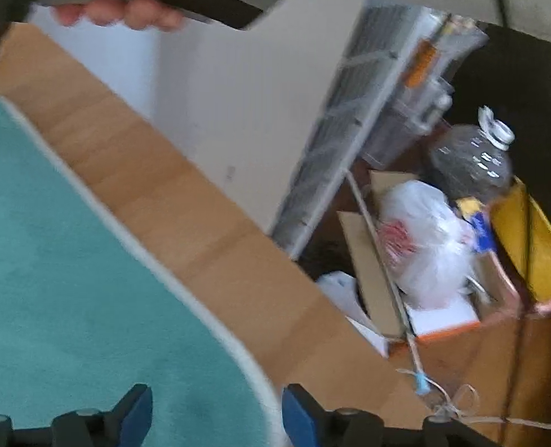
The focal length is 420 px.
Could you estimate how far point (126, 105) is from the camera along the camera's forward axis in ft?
0.82

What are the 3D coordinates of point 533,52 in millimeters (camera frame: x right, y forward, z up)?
(878, 1149, 606)

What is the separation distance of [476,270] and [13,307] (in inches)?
34.94

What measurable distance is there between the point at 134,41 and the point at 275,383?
1.537 ft

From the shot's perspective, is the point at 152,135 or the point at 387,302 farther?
the point at 387,302

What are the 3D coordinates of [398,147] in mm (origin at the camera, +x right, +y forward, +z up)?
(371, 1230, 237)

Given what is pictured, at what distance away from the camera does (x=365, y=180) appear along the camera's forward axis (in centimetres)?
99.3

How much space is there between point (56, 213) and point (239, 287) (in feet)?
0.33

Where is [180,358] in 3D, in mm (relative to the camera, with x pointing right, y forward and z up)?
(-40, 172, -58)

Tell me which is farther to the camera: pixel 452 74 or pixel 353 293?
pixel 452 74

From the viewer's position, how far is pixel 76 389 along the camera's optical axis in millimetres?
152

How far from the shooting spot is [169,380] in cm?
16.5

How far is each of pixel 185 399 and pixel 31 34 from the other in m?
0.30

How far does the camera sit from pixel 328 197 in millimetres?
568

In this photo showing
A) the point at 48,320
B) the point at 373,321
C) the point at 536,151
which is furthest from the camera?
the point at 536,151

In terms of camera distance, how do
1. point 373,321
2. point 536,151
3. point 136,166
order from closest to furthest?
point 136,166
point 373,321
point 536,151

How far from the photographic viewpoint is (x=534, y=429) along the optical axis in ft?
3.15

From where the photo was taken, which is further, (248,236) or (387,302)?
(387,302)

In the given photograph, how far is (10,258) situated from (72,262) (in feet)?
0.11

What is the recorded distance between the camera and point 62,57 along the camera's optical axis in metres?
0.27

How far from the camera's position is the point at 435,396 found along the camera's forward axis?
0.89m

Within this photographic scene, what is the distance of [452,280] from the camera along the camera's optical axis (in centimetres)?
76.5

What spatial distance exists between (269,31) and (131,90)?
0.902 feet
